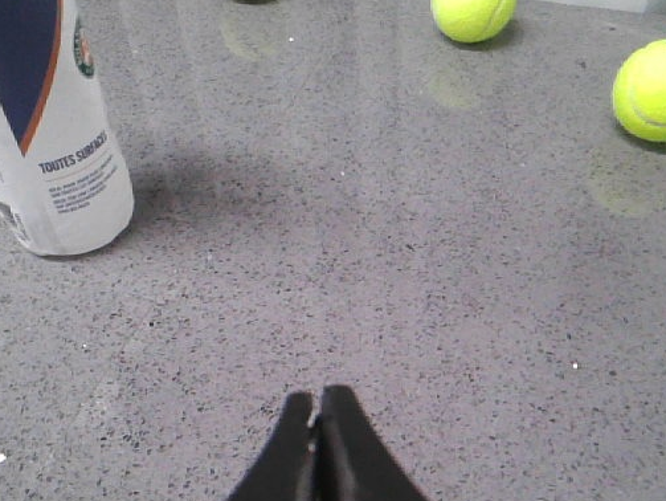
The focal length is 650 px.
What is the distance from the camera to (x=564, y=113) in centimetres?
48.3

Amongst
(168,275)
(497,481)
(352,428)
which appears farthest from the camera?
(168,275)

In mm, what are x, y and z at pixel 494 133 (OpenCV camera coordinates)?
(114, -83, 465)

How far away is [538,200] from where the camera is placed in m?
0.41

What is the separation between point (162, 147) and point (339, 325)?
0.653 feet

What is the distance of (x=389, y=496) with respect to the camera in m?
0.08

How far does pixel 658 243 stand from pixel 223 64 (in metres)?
0.35

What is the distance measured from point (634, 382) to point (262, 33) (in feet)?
1.36

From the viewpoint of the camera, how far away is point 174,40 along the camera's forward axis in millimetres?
563

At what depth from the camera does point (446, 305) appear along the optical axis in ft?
1.15

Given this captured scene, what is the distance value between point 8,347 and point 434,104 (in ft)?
1.09

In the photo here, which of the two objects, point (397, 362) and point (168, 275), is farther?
point (168, 275)

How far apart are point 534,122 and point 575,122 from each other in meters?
0.03

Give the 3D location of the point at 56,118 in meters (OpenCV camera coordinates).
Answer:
(-0.134, -0.064, 0.317)

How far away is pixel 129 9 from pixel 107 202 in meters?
0.32

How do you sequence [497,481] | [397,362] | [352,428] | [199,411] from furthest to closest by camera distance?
[397,362], [199,411], [497,481], [352,428]

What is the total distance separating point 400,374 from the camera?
1.047ft

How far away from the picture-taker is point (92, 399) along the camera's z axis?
308mm

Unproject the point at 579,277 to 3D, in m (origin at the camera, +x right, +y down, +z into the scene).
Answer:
(0.136, 0.015, 0.366)

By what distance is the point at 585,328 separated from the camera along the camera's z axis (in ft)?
1.12

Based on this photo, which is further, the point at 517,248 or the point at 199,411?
the point at 517,248

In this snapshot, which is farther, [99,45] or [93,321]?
[99,45]

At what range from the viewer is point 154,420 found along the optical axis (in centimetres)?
30.0
